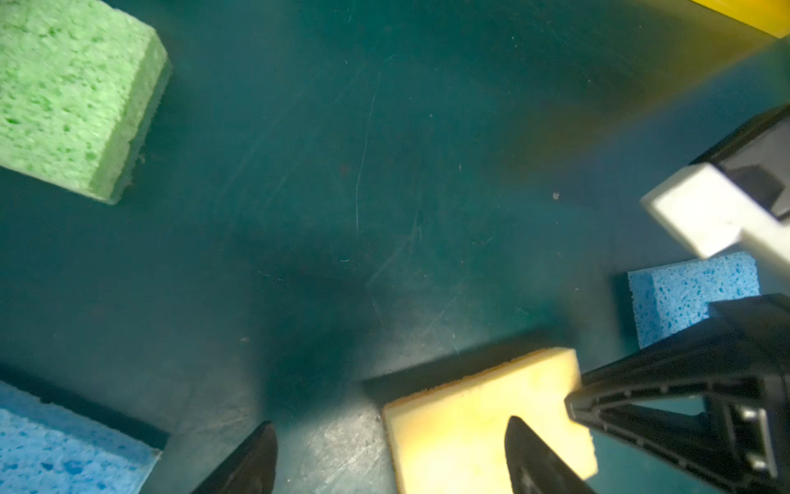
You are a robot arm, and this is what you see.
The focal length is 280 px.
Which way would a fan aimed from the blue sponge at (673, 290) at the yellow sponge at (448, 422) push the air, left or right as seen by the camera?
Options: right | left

left

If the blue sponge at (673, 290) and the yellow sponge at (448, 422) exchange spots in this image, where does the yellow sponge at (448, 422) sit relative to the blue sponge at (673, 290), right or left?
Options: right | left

right

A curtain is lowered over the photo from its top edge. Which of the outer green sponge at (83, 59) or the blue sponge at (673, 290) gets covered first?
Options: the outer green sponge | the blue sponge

the outer green sponge

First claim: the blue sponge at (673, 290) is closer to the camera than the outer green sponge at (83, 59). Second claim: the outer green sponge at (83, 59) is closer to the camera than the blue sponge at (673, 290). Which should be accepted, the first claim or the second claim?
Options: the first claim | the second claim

the second claim

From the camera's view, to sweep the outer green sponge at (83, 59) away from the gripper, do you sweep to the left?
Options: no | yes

yes

